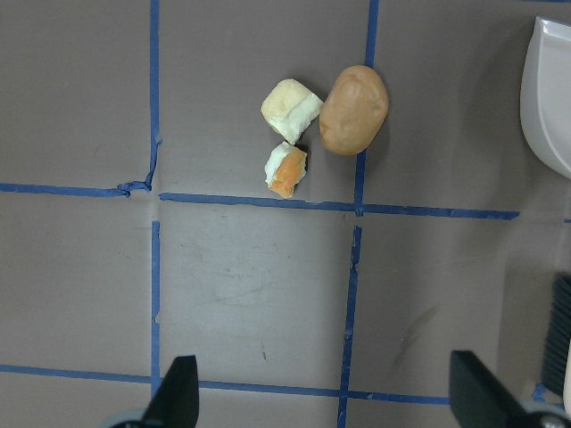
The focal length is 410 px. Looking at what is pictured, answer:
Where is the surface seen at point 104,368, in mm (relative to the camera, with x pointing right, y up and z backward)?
(-234, -196, -528)

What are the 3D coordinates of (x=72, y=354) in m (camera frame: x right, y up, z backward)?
(-0.274, -0.177, -0.526)

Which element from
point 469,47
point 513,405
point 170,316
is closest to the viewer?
point 513,405

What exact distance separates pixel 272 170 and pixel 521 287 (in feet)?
1.067

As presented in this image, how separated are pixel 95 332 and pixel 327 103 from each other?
15.60 inches

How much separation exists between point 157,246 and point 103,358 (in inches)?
6.52

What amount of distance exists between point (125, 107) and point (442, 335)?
46.1cm

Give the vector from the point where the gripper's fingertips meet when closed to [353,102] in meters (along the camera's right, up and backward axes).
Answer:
(0.052, 0.169, -0.248)

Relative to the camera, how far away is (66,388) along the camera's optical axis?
53.5 cm

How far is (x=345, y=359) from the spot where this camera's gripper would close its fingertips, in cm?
37.8

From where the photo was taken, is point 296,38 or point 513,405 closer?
point 513,405

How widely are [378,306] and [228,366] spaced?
20.2 centimetres

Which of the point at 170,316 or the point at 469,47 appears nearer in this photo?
the point at 469,47

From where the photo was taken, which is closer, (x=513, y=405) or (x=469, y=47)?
(x=513, y=405)

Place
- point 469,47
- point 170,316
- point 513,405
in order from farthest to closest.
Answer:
1. point 170,316
2. point 469,47
3. point 513,405

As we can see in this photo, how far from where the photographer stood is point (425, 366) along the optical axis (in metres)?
0.511

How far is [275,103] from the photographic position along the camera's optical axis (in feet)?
1.400

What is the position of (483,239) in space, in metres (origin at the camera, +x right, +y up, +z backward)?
(0.227, -0.028, -0.482)

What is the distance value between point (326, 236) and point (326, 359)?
6.16 inches

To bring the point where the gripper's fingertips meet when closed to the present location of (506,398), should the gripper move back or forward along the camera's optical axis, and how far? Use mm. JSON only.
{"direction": "back", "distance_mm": 47}

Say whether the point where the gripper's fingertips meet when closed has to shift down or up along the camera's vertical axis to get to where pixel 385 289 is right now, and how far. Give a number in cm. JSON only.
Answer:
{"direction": "down", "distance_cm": 3.1}

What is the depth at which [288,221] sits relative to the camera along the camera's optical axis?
0.486 m

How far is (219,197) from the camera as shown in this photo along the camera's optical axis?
1.588ft

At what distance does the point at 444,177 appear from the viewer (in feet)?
1.547

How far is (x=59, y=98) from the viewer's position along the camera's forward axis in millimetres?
471

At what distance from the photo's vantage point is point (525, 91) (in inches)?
17.41

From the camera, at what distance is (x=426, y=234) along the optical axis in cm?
48.3
